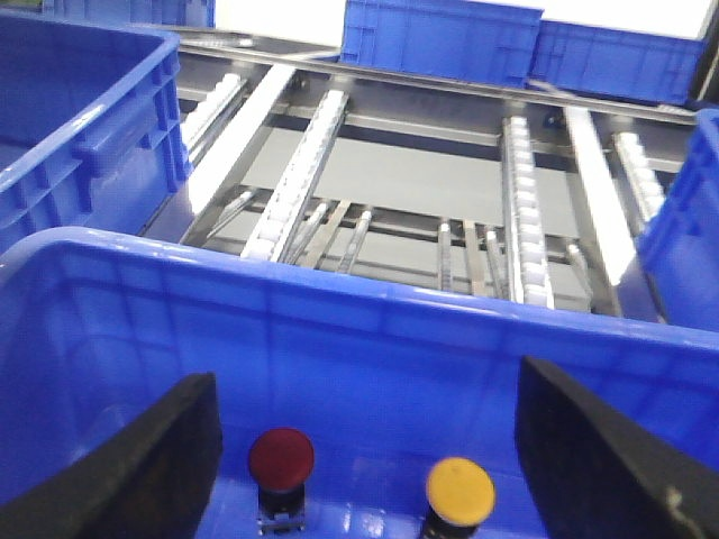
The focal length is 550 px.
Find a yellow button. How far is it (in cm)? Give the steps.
Position in the image: (461, 489)
Edges: (438, 514), (482, 469)
Size in pixels = sqrt((482 - 438)^2 + (514 - 469)^2) = 63 px
Actual size ≈ 3.8 cm
Depth = focal length * actual size / size in pixels = 550 * 3.8 / 63 = 33.2 cm
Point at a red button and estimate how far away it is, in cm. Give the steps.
Position in the image: (281, 460)
Edges: (248, 459), (314, 459)
Size in pixels = 314 - 248 = 66 px
Actual size ≈ 3.8 cm
Depth = focal length * actual size / size in pixels = 550 * 3.8 / 66 = 31.7 cm
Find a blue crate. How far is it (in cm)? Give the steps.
Position in the image: (478, 42)
Edges: (345, 25), (533, 48)
Size in pixels = sqrt((533 - 345)^2 + (48 - 25)^2) = 189 px
Actual size ≈ 42.2 cm
Depth = focal length * actual size / size in pixels = 550 * 42.2 / 189 = 122.8 cm
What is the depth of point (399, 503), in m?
0.388
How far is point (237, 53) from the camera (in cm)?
95.9
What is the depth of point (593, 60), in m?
1.538
